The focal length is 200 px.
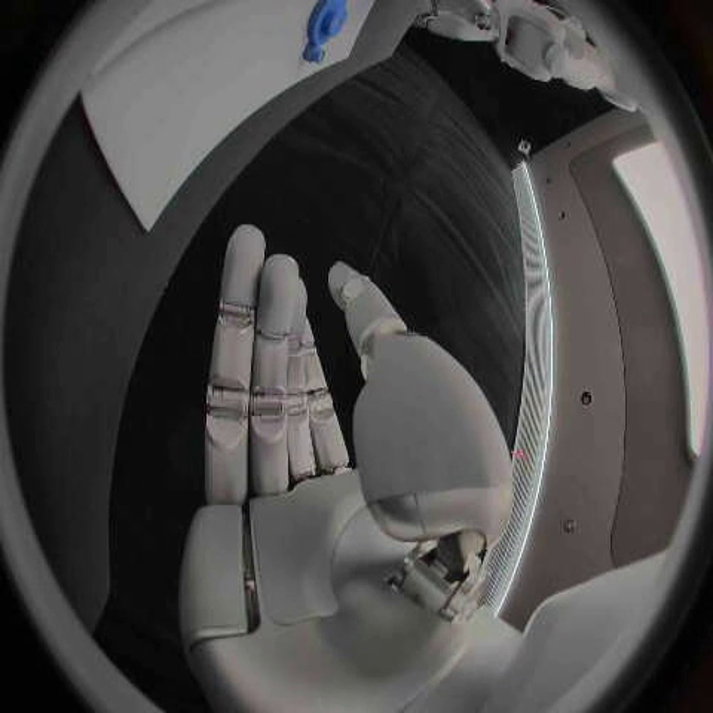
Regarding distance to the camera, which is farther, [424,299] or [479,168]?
[479,168]

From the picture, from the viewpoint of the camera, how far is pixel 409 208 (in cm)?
77.9

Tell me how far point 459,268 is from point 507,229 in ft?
3.311

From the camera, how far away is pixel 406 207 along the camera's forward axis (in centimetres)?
77.1

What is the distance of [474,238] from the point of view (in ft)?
3.318

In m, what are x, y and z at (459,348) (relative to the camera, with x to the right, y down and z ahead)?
(0.508, -0.028, 0.873)

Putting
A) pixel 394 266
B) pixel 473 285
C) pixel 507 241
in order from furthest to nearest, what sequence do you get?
1. pixel 507 241
2. pixel 473 285
3. pixel 394 266

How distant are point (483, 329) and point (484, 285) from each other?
0.749 feet

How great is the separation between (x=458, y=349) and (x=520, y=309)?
0.986m

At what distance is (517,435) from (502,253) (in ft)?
3.565

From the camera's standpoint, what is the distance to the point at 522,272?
135.9 centimetres

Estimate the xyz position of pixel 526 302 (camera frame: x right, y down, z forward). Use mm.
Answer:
(1484, -366, 1305)

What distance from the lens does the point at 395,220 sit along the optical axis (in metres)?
0.737

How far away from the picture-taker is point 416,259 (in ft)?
2.546

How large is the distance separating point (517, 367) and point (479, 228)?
84.6cm

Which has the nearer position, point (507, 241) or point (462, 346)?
point (462, 346)

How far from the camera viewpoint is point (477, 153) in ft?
4.030

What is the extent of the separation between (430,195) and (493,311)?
681 millimetres

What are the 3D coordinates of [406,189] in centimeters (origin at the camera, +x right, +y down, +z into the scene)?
(24.3, -61.4, 77.9)

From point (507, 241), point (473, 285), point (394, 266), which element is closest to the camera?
point (394, 266)

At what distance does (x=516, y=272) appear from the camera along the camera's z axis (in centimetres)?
128.9

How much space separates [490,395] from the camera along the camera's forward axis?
38.33 inches
